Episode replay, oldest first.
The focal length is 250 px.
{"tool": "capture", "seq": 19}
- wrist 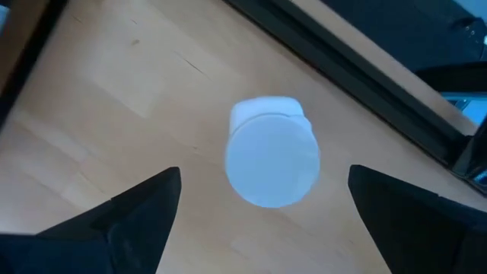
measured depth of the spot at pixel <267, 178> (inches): 3.8
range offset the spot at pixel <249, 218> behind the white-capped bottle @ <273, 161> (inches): 3.8
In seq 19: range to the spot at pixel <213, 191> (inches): 7.4
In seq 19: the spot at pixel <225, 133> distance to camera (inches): 7.0
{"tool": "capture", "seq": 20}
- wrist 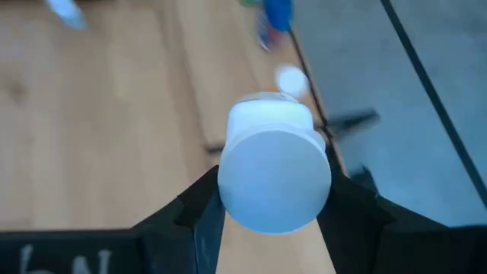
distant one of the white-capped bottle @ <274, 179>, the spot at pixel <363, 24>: spot at pixel <363, 24>
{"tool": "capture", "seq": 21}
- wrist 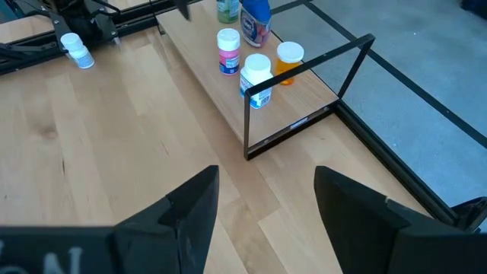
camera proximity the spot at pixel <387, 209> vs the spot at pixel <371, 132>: spot at pixel <387, 209>
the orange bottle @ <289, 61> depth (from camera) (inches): 16.3
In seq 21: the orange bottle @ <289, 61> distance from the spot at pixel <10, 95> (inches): 22.3
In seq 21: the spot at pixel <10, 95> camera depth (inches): 19.8
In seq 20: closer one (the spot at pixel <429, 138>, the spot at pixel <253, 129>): spot at pixel <253, 129>
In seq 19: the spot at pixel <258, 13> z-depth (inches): 5.7
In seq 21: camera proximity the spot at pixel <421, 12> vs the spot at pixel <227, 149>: spot at pixel <227, 149>
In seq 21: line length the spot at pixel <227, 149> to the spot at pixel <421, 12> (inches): 103.7
